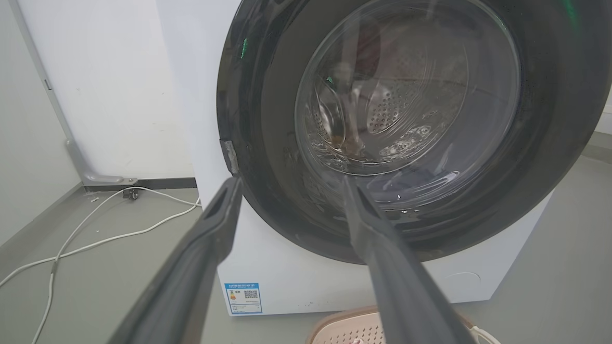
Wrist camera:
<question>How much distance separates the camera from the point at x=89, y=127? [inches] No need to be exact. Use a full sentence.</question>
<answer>From the viewpoint of this photo, the point at x=89, y=127 is 37 in away.</answer>
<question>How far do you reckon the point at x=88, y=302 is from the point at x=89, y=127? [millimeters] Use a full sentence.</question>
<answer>Measured point to point, the point at x=88, y=302 and the point at x=89, y=127 are 663 mm apart.</answer>
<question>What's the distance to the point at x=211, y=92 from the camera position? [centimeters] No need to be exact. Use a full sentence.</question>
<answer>Seen from the camera, the point at x=211, y=92 lies at a depth of 32 cm.</answer>
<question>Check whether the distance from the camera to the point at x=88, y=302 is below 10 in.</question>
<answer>No</answer>
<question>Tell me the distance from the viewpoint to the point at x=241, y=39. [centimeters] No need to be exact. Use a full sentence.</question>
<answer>The distance from the camera to the point at x=241, y=39 is 28 cm.</answer>
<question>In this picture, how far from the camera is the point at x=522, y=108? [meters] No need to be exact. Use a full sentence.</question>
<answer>From the viewpoint of this photo, the point at x=522, y=108 is 0.35 m away.</answer>
